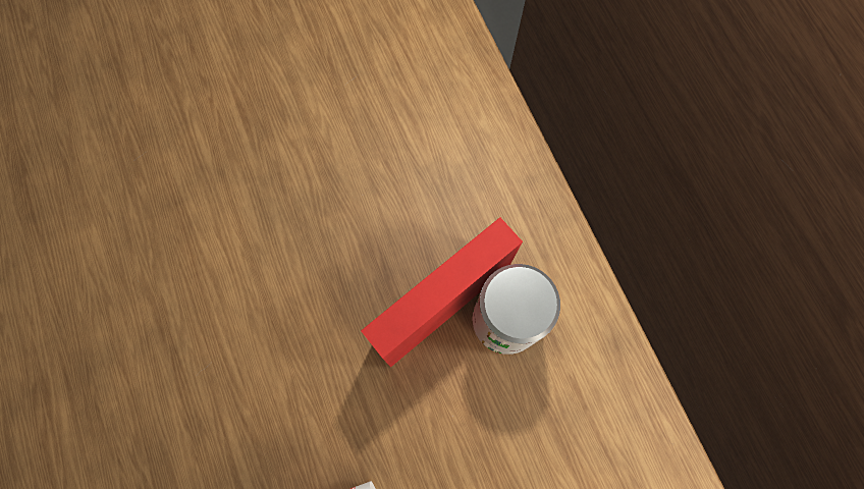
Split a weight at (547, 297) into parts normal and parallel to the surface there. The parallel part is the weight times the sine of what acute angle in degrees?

0

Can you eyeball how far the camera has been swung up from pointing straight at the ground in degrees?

16

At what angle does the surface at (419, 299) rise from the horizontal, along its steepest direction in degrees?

0

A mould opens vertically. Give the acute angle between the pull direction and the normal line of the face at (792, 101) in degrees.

90

